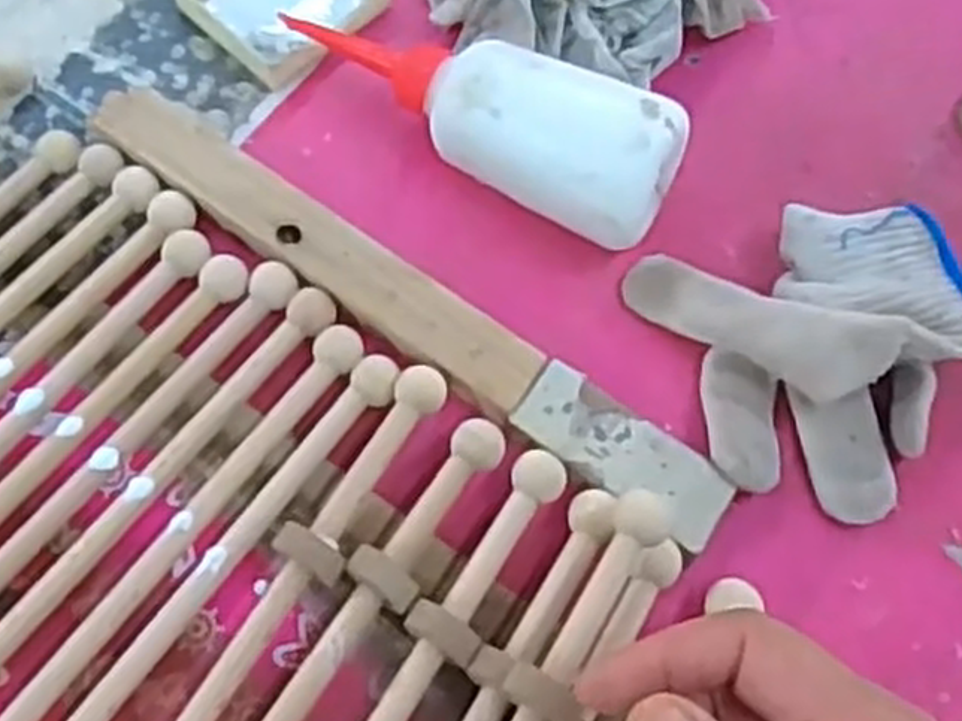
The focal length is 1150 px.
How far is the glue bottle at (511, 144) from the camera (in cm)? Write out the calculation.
Edge pixels: (282, 15), (661, 204)
Real span ≈ 17.4 cm
Span in the image = √((661 - 282)² + (204 - 15)²) = 424 px
Depth = focal length × real span / span in the image = 1150 × 17.4 / 424 = 47.2 cm
